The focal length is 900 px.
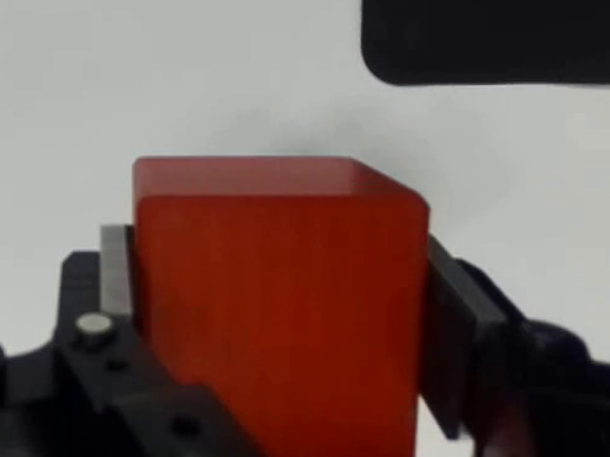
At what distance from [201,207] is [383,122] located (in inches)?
10.64

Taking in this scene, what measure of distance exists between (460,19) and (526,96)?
4.5 cm

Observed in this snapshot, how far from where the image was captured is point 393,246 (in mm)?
160

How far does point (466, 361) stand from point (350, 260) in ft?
0.082

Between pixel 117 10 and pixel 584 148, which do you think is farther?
pixel 584 148

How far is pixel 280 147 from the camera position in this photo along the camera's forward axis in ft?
1.372

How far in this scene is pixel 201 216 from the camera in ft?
0.503

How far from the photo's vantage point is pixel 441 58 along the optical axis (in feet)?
1.317

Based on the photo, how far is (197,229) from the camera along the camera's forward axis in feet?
0.504

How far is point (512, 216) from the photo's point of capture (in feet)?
1.424

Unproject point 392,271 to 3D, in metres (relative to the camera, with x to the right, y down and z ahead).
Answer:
(0.014, 0.007, 0.161)

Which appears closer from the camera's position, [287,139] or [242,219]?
[242,219]

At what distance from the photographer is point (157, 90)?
1.331ft

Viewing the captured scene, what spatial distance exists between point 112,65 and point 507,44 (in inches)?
6.64

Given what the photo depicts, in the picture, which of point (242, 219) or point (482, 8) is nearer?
point (242, 219)

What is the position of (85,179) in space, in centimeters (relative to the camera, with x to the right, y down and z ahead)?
(-10.4, -2.3, 42.3)

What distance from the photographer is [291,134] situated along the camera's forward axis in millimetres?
416
